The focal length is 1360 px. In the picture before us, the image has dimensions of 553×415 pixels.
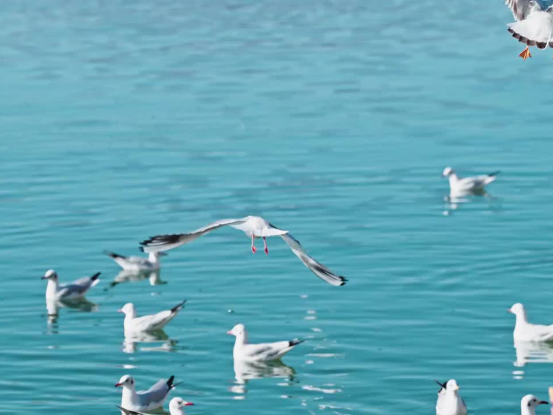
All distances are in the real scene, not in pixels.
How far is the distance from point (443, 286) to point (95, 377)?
713 cm

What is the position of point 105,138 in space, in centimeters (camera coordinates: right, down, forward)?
(-510, -207, 4042)

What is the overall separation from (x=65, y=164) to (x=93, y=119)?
6.96 meters

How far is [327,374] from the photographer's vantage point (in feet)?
68.2

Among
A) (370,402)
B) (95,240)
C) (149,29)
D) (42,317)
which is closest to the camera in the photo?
(370,402)

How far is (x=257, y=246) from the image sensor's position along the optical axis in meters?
28.5

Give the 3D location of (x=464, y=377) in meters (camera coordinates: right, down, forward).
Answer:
(2.82, 2.55, 20.40)

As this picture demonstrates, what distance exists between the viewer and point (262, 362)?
71.1 ft

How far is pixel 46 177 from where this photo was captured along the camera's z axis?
35.5 m

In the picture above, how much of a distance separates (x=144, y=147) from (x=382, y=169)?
7.57 m

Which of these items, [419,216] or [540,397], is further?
[419,216]

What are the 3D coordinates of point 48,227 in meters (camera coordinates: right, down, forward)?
(-5.15, 0.45, 30.70)

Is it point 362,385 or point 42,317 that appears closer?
point 362,385

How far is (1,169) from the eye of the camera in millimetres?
36472

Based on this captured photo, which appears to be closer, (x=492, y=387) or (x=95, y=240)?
(x=492, y=387)

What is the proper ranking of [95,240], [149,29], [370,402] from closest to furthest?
[370,402] → [95,240] → [149,29]

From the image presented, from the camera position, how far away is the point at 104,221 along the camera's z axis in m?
30.9

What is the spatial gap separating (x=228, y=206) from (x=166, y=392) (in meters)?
11.5

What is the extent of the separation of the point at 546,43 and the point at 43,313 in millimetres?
12017

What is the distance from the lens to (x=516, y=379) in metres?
20.4

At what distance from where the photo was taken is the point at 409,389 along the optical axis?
65.5 feet

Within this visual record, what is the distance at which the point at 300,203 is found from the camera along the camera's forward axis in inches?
1251

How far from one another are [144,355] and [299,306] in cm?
323
